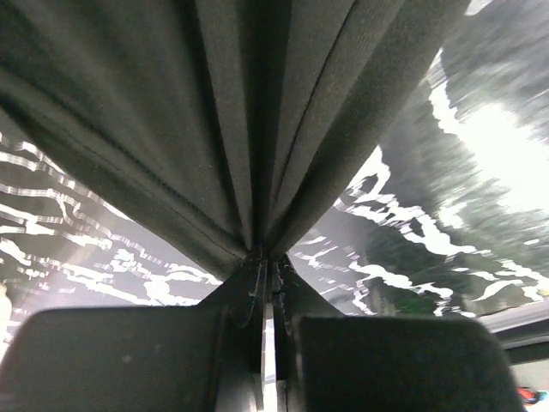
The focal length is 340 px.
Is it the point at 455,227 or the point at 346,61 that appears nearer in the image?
the point at 346,61

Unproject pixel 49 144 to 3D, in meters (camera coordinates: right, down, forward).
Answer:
(-0.079, -0.022, 0.115)

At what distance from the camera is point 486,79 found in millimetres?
82

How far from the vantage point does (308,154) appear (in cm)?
10.6

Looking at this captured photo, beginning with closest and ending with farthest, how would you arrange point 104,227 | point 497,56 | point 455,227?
point 497,56 → point 455,227 → point 104,227

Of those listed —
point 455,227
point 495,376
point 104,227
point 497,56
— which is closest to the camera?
point 495,376

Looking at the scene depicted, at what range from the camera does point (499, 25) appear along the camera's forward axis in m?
0.072

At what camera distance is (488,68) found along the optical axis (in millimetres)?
80

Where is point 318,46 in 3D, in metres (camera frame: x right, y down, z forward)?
(0.011, -0.040, 0.082)

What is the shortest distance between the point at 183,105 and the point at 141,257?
0.319 ft

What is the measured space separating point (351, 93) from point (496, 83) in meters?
0.035

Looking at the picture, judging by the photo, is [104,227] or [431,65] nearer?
[431,65]

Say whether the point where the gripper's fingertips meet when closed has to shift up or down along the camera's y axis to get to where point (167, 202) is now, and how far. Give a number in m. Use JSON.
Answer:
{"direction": "up", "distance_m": 0.022}

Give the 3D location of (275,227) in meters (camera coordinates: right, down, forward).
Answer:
(0.000, 0.007, 0.125)

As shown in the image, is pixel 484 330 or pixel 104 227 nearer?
pixel 484 330

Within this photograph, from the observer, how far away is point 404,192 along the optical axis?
0.115 m

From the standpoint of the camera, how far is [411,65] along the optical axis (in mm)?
83

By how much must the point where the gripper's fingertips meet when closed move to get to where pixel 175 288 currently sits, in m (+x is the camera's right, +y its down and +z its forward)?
(-0.056, 0.027, 0.045)

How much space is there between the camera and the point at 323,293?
0.292ft

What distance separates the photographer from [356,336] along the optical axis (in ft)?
0.132

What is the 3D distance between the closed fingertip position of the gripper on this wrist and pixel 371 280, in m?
0.053

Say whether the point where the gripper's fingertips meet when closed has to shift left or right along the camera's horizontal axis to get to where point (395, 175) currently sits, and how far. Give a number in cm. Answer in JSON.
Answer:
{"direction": "right", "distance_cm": 4.1}

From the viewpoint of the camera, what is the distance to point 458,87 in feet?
0.276

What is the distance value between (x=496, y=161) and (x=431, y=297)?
0.310ft

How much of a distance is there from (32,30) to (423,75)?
0.102 metres

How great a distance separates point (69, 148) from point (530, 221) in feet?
0.548

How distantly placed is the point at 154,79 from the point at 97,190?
0.059 m
